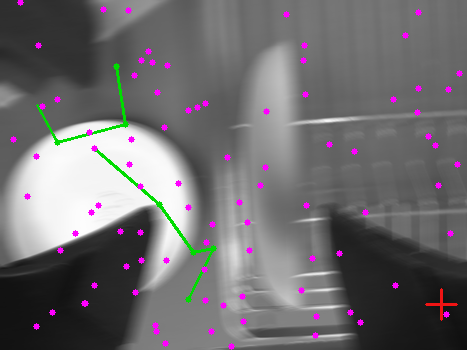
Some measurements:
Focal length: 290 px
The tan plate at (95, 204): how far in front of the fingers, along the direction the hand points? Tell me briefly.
About 11 centimeters.
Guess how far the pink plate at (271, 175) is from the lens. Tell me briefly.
15 centimeters, roughly.
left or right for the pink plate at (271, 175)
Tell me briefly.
From what I can see, right.
